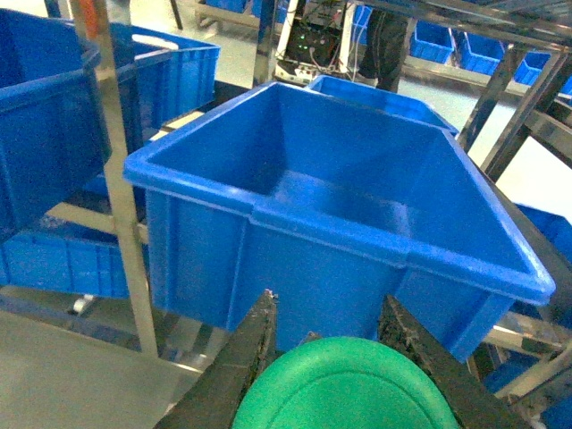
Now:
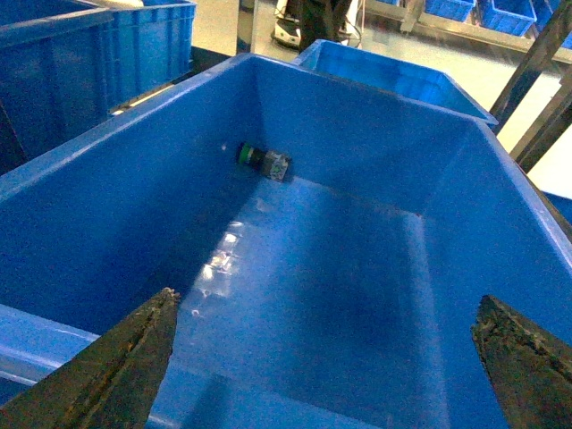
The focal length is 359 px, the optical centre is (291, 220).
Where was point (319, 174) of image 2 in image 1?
[325, 173]
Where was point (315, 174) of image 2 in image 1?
[321, 173]
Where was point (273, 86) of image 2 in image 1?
[291, 106]
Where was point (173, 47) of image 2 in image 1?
[202, 80]
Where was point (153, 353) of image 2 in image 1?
on the gripper
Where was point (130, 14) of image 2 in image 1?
[178, 54]
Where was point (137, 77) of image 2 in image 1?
[176, 102]
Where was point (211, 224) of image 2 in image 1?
hidden
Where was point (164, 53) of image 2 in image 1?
[196, 85]
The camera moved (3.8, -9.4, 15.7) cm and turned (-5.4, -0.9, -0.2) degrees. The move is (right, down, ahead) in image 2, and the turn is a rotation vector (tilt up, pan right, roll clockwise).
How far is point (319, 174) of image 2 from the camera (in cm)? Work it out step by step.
Same point in image 1: (325, 173)
Lens distortion: small
Corrected for the turn = (325, 173) rotated by (5.4, 0.9, 0.2) degrees = (332, 138)
Disparity in y = 138 − 174 = -36 px
Pixels from centre = 138 − 220 = -82 px
Depth = (focal length × move down − pixels from centre × move ahead) / disparity = (359 × (-9.4) − (-82) × 15.7) / (-36) = (-3374.6 − (-1287.4)) / (-36) = -2087.2 / (-36) = 58.0 cm
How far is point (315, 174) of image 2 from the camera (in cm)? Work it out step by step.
Same point in image 1: (321, 173)
Lens distortion: small
Corrected for the turn = (321, 173) rotated by (5.4, 0.9, 0.2) degrees = (327, 138)
Disparity in y = 138 − 174 = -36 px
Pixels from centre = 138 − 220 = -82 px
Depth = (focal length × move down − pixels from centre × move ahead) / disparity = (359 × (-9.4) − (-82) × 15.7) / (-36) = (-3374.6 − (-1287.4)) / (-36) = -2087.2 / (-36) = 58.0 cm
